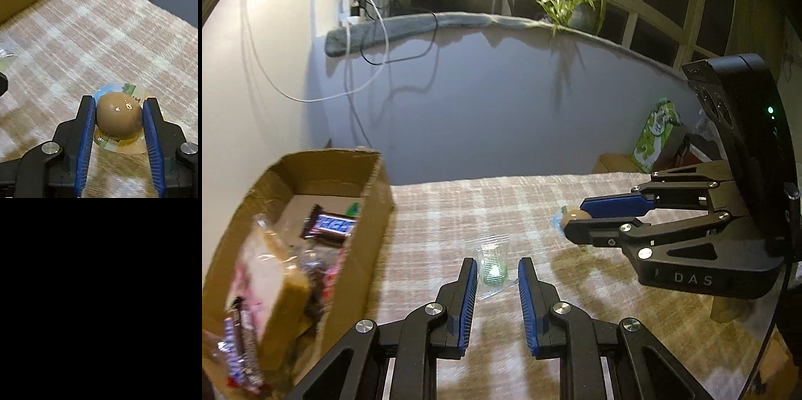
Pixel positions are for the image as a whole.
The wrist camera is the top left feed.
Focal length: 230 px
> depth of the brown egg-shaped snack at pixel (118, 115)
(a) 72 mm (b) 43 mm (c) 25 mm (d) 122 mm
d
> depth of the plaid cloth at pixel (191, 71)
(a) 407 mm (b) 191 mm
b
> depth of pixel (169, 96)
(a) 294 mm (b) 186 mm
b
> depth of pixel (104, 30)
(a) 218 mm (b) 471 mm
a
> depth of pixel (189, 33)
(a) 207 mm (b) 401 mm
a
> depth of pixel (138, 42)
(a) 449 mm (b) 208 mm (c) 659 mm (d) 306 mm
b
> I'd like the distance from the camera to pixel (193, 30).
(a) 121 mm (b) 209 mm
b
